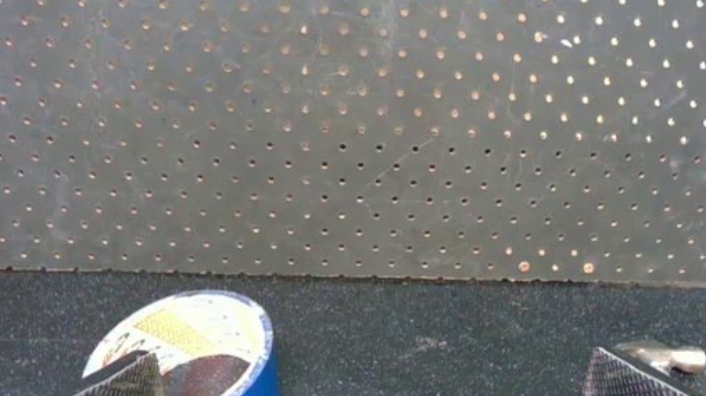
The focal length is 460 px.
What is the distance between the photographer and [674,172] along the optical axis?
1.038 feet

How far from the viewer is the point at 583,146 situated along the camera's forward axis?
0.313 m

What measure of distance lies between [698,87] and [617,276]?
146 millimetres

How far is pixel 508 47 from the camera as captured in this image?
29.5cm

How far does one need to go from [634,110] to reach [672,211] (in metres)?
0.085

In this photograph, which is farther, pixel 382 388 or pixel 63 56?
pixel 63 56

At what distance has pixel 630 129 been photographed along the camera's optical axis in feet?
1.012

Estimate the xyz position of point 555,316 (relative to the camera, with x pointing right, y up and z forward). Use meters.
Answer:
(0.146, -0.086, 0.317)

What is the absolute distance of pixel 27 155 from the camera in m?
0.335

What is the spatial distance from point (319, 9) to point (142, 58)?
0.122 m

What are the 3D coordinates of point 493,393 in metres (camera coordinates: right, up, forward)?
(0.083, -0.116, 0.260)

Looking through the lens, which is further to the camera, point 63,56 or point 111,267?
point 111,267

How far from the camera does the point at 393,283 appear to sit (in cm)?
35.1

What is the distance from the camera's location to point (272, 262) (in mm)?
353

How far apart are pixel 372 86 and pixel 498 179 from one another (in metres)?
0.111

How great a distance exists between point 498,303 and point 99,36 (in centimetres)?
32.9

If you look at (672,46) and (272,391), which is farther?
(672,46)

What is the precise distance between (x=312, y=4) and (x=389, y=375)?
23.7 centimetres

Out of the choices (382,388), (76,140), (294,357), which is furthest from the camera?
(76,140)

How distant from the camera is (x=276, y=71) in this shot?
1.009 feet

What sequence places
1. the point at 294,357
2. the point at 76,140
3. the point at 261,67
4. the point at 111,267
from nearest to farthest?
1. the point at 294,357
2. the point at 261,67
3. the point at 76,140
4. the point at 111,267

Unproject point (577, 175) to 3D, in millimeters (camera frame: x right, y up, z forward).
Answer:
(162, 16, 320)

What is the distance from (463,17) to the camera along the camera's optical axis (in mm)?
291
